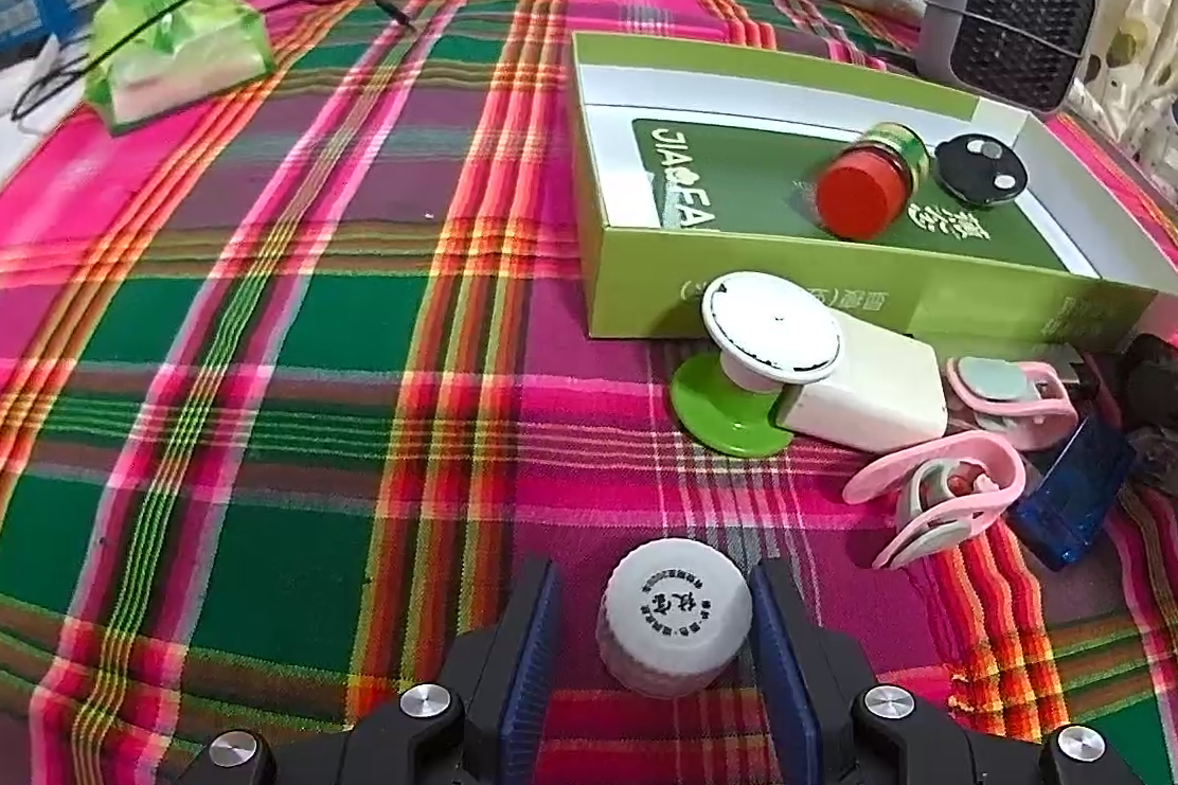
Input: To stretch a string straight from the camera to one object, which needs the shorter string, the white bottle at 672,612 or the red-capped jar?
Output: The white bottle.
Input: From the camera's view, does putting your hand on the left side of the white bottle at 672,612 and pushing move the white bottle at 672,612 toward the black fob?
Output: Yes.
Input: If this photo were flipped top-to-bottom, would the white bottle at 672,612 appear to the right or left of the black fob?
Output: Left.
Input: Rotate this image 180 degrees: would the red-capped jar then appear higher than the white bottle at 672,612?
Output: No.
